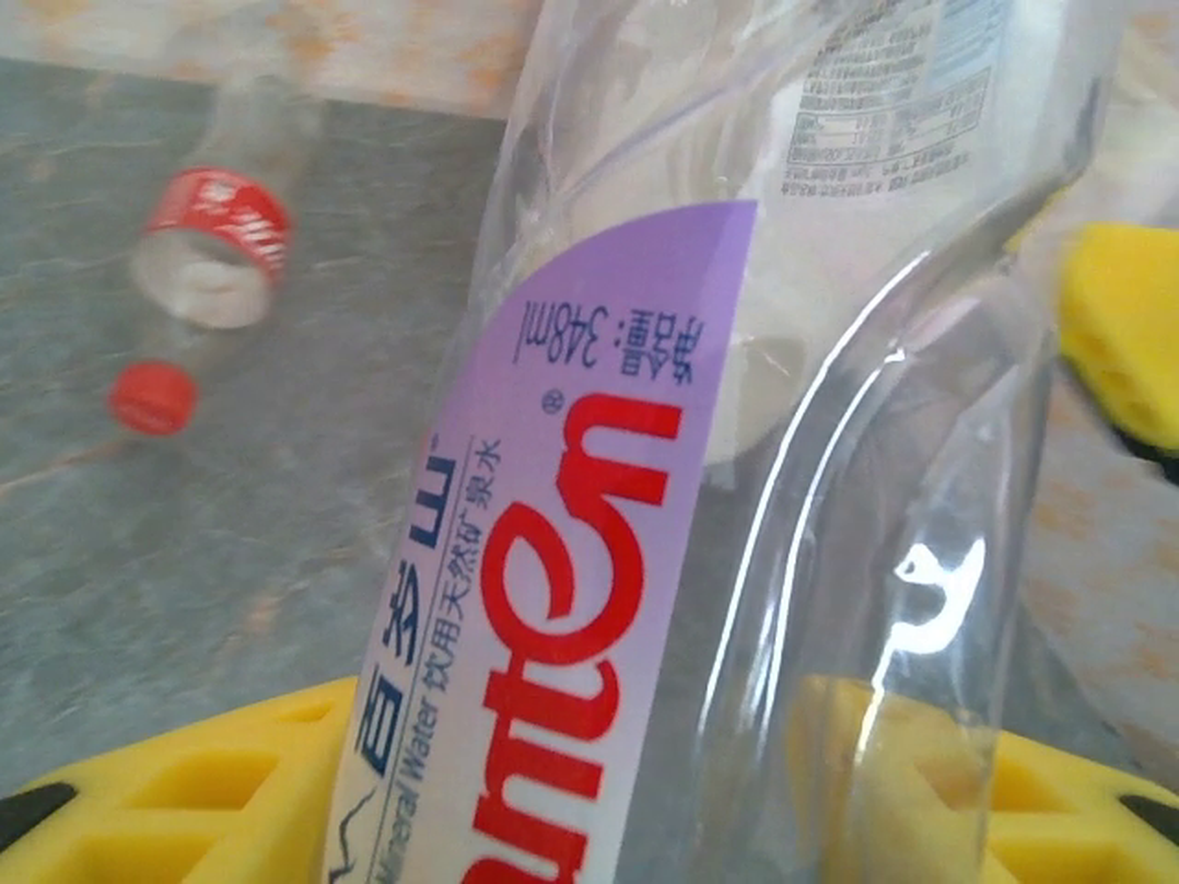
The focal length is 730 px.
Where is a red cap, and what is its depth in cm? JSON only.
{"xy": [153, 395], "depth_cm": 28.9}
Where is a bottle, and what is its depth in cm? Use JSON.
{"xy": [210, 253], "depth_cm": 32.5}
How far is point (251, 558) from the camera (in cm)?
31.8
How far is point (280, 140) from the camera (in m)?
0.458
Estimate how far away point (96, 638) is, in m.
0.274
